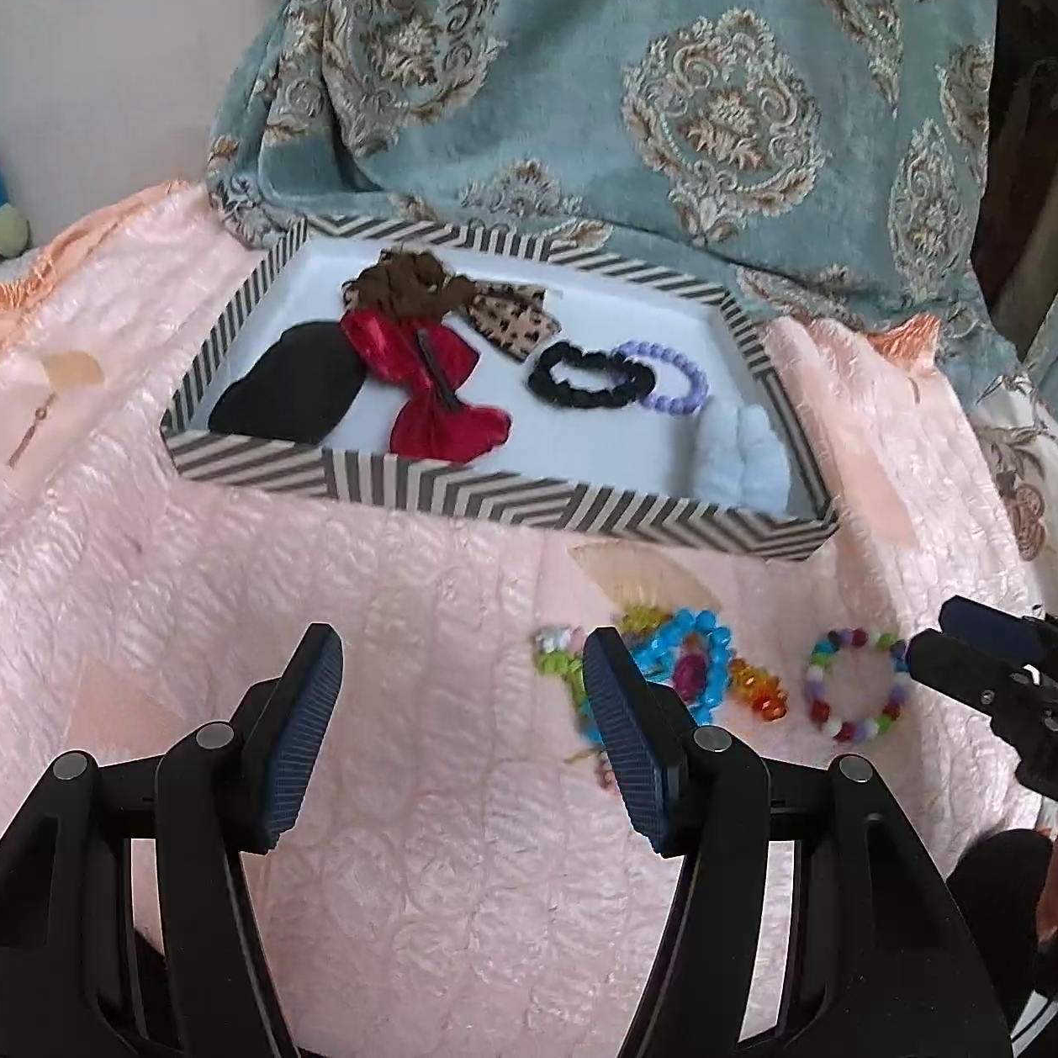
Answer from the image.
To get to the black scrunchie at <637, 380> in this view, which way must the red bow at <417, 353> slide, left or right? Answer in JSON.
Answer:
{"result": "right"}
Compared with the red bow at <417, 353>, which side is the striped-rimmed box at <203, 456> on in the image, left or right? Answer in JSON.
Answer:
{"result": "left"}
